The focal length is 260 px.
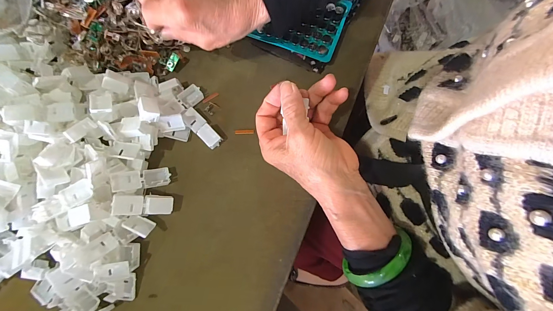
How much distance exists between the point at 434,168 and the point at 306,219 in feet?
0.432

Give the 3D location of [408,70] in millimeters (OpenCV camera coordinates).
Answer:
(203, -131, 395)

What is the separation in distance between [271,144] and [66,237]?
0.733ft

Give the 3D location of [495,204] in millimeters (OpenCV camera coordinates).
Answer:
(138, 31, 162)

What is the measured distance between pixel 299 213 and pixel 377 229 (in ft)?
0.263

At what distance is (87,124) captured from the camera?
252mm

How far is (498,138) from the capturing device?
0.156m

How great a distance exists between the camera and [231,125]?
0.307m

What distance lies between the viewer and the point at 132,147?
0.277 meters

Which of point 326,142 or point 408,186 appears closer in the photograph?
point 326,142

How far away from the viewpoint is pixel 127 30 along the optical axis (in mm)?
300

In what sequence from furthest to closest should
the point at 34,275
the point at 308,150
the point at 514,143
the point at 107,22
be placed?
1. the point at 107,22
2. the point at 34,275
3. the point at 308,150
4. the point at 514,143

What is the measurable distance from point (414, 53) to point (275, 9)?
276 mm

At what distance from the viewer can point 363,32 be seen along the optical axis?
0.332 metres

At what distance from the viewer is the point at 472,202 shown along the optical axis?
0.583ft

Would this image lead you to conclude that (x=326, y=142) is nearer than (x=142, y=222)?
Yes

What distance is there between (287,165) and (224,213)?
0.321 feet

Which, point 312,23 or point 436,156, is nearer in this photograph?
point 436,156

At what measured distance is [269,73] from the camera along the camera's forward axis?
32.5cm

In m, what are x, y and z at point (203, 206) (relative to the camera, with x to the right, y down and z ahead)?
(-0.081, 0.057, 0.287)

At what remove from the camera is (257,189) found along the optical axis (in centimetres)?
28.8

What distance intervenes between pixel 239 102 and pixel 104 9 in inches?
7.04

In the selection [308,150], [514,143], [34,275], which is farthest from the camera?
[34,275]
